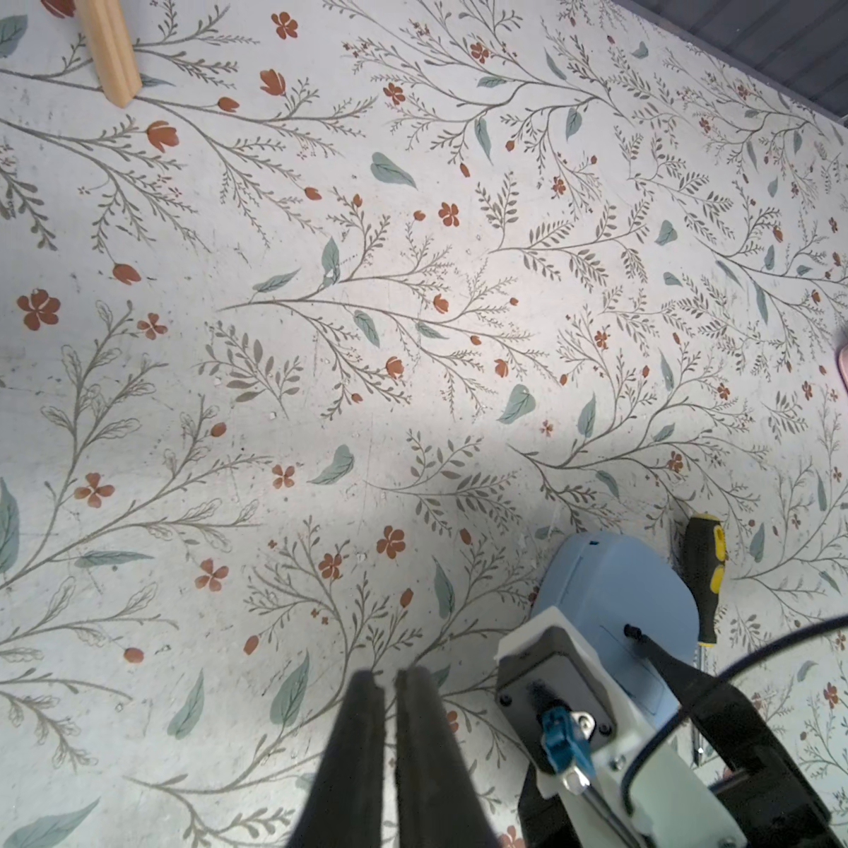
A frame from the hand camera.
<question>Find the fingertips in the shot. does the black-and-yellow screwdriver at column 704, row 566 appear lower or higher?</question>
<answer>Higher</answer>
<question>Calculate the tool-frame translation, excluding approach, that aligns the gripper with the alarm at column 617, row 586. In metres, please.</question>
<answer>0.127 m to the right, 0.102 m down</answer>
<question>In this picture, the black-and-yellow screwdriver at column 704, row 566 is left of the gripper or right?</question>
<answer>Right</answer>
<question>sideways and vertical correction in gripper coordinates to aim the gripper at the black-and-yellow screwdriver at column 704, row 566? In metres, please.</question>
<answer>0.221 m to the right, 0.140 m down</answer>
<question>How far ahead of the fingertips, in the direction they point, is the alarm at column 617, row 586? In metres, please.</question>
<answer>~0.130 m</answer>
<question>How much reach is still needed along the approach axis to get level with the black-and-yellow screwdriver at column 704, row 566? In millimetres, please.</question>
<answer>~187 mm</answer>
